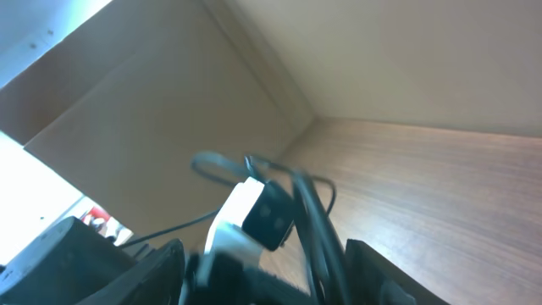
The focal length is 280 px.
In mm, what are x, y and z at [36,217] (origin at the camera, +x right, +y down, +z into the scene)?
(-1756, 496, 2063)

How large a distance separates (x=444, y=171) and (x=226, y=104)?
0.693 m

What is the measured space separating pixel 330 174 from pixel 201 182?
46.2 cm

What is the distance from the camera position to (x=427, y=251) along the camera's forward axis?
494mm

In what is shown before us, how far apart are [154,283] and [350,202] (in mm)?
673

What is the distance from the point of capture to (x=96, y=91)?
2.725ft

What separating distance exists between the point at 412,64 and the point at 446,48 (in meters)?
0.088

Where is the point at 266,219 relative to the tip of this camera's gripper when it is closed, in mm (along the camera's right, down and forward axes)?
(-1, 14, 105)

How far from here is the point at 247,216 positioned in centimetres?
19.3

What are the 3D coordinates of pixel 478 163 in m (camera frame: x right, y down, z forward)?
(0.427, 0.024, 0.551)

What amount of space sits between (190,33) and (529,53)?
0.856 m

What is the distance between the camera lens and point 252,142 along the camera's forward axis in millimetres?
1043

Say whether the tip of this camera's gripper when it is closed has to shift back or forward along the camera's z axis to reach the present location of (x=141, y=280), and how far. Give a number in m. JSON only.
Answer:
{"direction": "back", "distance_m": 0.031}

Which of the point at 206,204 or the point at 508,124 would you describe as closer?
the point at 508,124

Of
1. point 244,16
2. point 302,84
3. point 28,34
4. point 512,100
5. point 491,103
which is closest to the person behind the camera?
point 512,100

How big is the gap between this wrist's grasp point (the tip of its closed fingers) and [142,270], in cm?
4.1

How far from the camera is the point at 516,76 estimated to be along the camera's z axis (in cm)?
47.8

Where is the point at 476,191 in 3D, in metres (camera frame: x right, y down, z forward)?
(0.393, 0.075, 0.513)

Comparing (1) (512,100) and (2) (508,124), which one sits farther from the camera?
(2) (508,124)

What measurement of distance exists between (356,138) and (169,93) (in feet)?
2.047

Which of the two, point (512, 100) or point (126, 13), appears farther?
point (126, 13)

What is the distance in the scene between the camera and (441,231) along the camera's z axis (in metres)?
0.502

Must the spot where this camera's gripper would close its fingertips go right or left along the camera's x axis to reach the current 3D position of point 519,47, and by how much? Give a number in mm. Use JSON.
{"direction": "right", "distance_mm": 408}

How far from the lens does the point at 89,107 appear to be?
83.1 cm

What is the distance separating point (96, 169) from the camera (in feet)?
2.845

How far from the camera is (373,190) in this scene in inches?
26.59

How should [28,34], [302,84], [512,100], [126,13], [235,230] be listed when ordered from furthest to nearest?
1. [28,34]
2. [302,84]
3. [126,13]
4. [512,100]
5. [235,230]
